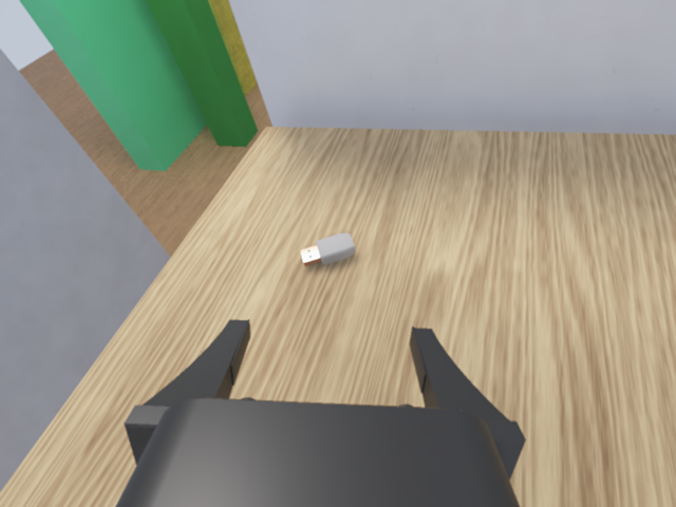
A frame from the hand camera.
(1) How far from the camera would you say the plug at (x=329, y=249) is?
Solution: Estimated at 0.253 m.
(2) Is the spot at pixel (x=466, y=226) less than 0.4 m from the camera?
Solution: Yes
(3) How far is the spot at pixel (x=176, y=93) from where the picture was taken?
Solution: 2.099 m from the camera.
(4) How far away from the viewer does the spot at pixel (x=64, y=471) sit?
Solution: Its depth is about 0.199 m.
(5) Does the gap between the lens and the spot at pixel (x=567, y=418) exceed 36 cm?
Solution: No
